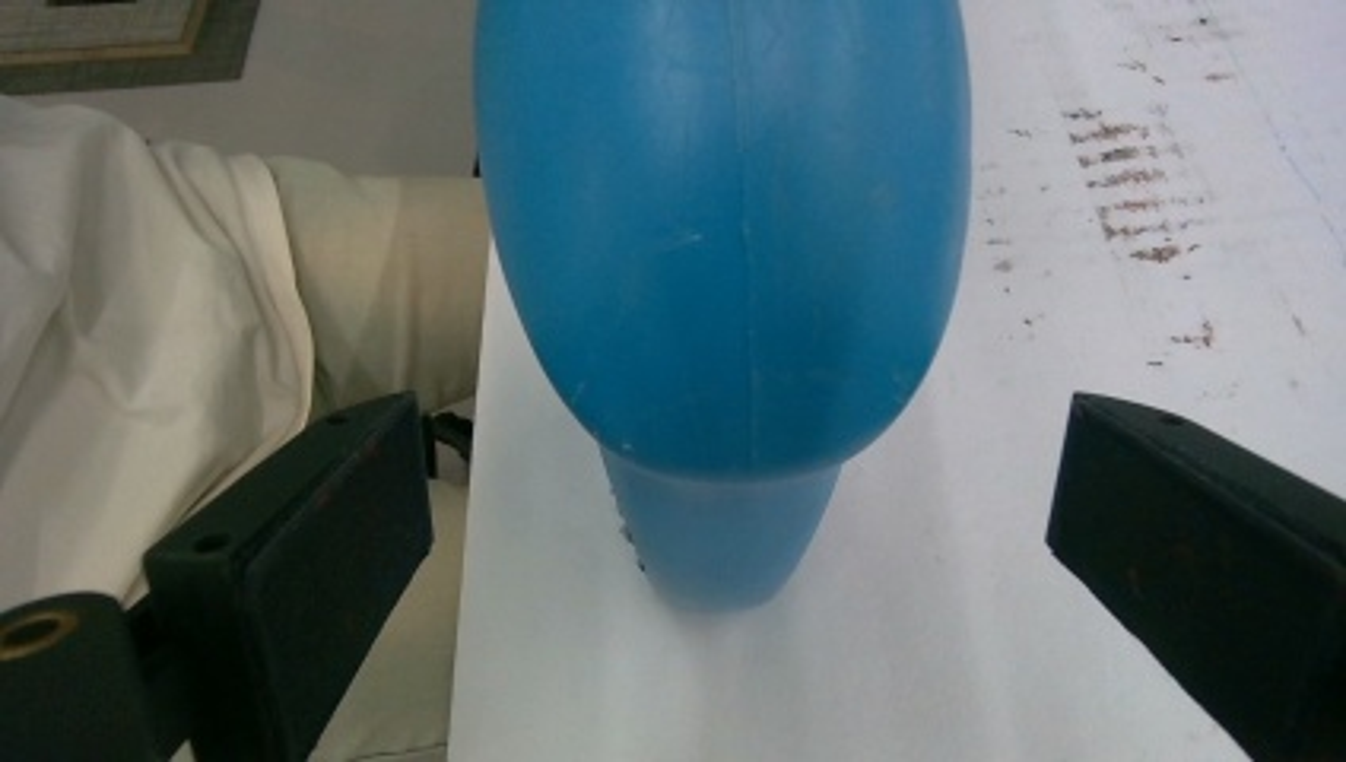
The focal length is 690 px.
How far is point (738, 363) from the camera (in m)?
0.064
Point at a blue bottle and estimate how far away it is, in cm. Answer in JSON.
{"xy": [722, 252], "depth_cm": 6.0}
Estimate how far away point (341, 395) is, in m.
0.399
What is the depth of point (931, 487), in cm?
20.6
